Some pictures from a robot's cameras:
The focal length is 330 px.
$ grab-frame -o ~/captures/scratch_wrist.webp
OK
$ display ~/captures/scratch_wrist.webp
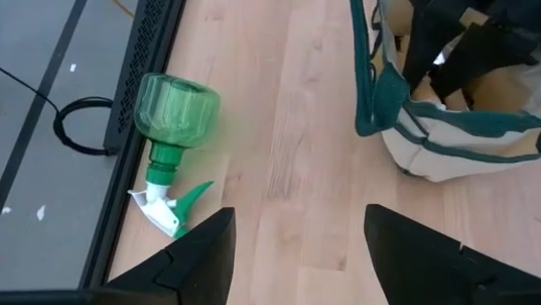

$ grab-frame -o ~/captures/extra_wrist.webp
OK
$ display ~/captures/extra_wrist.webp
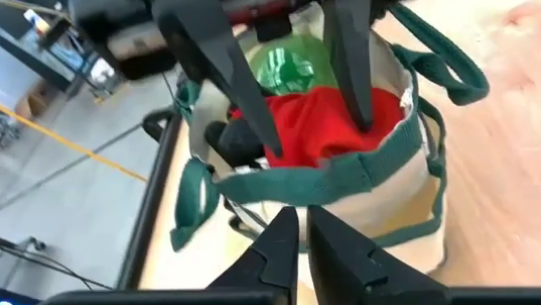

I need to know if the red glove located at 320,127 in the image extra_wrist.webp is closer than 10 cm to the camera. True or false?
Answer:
False.
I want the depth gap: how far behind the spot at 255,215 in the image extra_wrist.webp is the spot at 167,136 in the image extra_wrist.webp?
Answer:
The depth offset of the spot at 167,136 in the image extra_wrist.webp relative to the spot at 255,215 in the image extra_wrist.webp is 36.8 cm.
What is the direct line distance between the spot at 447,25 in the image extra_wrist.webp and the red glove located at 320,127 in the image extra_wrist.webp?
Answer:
The spot at 447,25 in the image extra_wrist.webp and the red glove located at 320,127 in the image extra_wrist.webp are 29.8 cm apart.
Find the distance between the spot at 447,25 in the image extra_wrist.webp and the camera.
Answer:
Looking through the camera, the spot at 447,25 in the image extra_wrist.webp is about 35.9 cm away.
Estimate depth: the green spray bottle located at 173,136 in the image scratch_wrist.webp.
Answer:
From the lens, the green spray bottle located at 173,136 in the image scratch_wrist.webp is about 33.9 cm away.
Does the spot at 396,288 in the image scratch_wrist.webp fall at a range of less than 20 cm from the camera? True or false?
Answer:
True.
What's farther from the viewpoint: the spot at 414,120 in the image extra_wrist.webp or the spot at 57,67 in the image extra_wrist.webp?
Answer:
Of the spot at 414,120 in the image extra_wrist.webp and the spot at 57,67 in the image extra_wrist.webp, the more remote from the camera is the spot at 57,67 in the image extra_wrist.webp.
